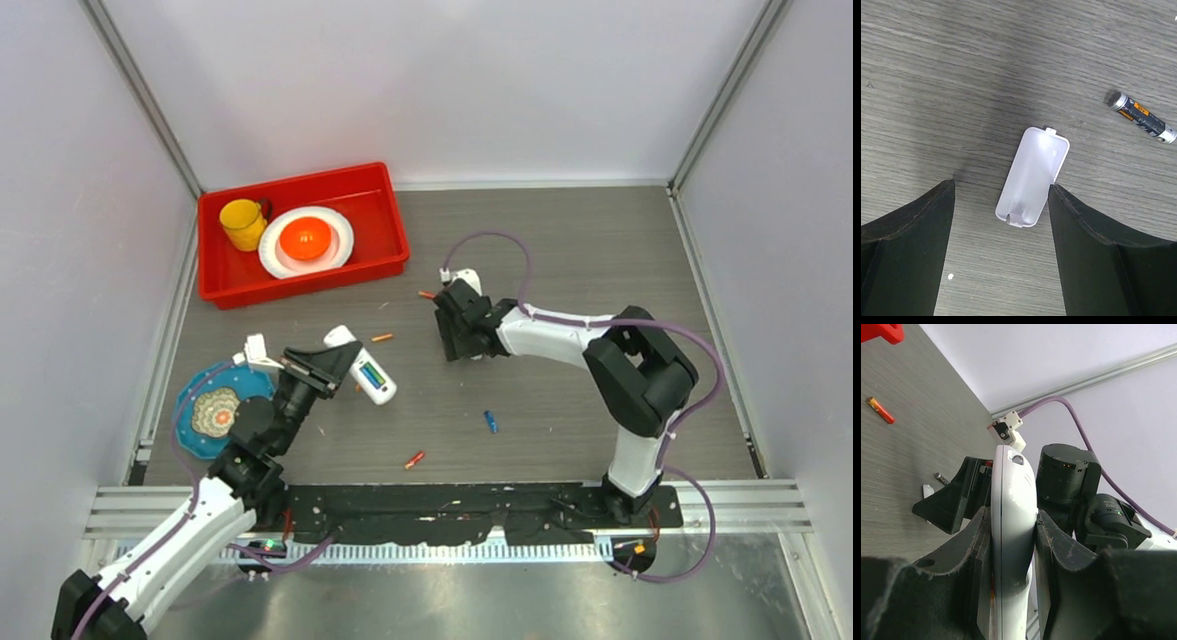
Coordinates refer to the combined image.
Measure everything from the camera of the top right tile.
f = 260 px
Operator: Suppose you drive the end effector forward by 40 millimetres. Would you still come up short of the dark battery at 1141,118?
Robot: no
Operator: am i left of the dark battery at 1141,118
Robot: yes
